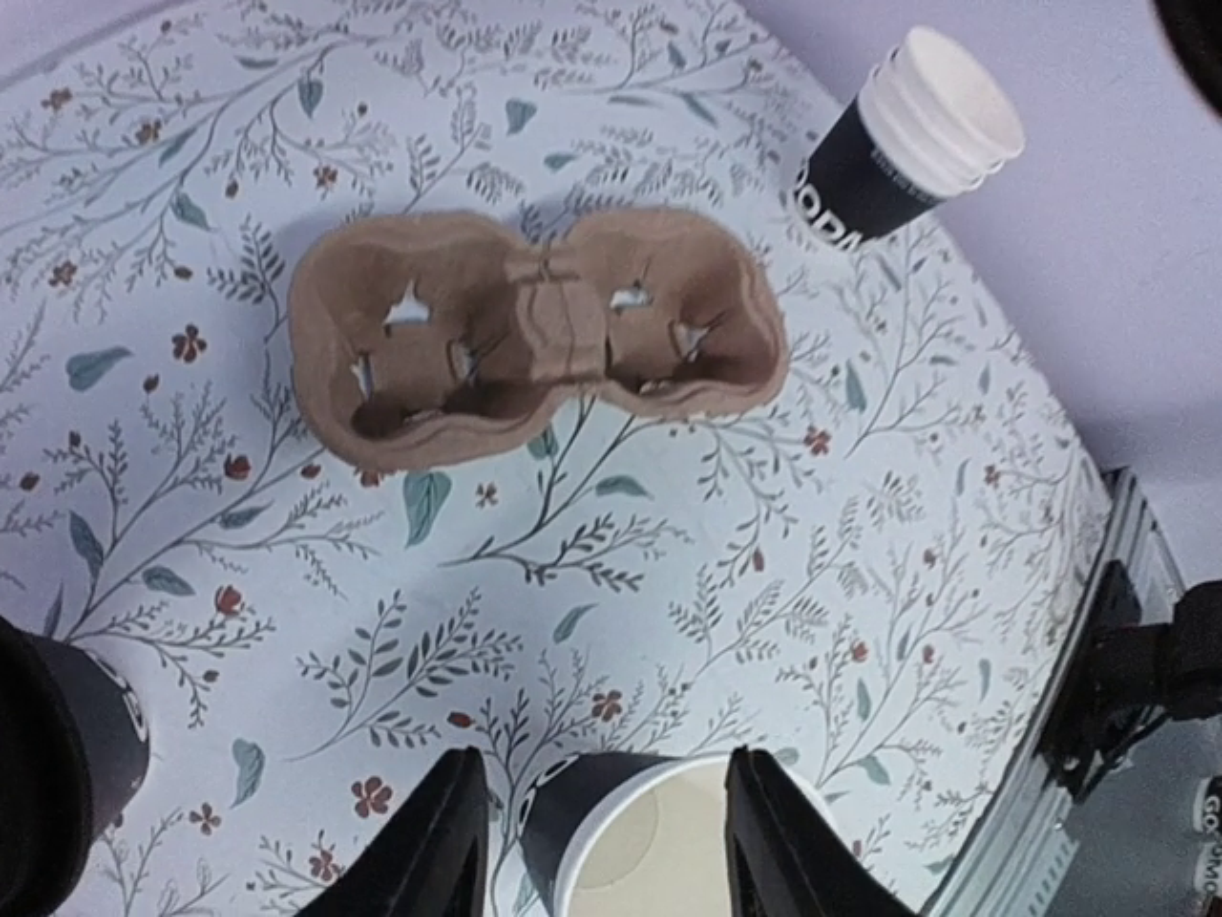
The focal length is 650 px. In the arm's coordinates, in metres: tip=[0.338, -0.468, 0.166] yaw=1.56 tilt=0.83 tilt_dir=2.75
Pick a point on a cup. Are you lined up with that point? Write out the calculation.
Cup: pixel (930, 125)
Going straight down, the gripper lands at: (454, 699)
Error right in the picture ≈ 0.191 m
Error up in the picture ≈ 0.259 m
Picture right, in the arm's axes = (cos(yaw), sin(yaw)) = (cos(1.56), sin(1.56)) = (0.011, 1.000)
Picture up, in the arm's axes = (-sin(yaw), cos(yaw)) = (-1.000, 0.011)
Move = error right · picture right + error up · picture up = 0.191 · (0.011, 1.000) + 0.259 · (-1.000, 0.011) = (-0.257, 0.194) m
Target = tip + move = (0.338, -0.468) + (-0.257, 0.194) = (0.081, -0.274) m
Distance to move = √((-0.257)² + 0.194²) = 0.322 m
Lined up (within 0.02 m)? 0.322 ≥ 0.02, so no
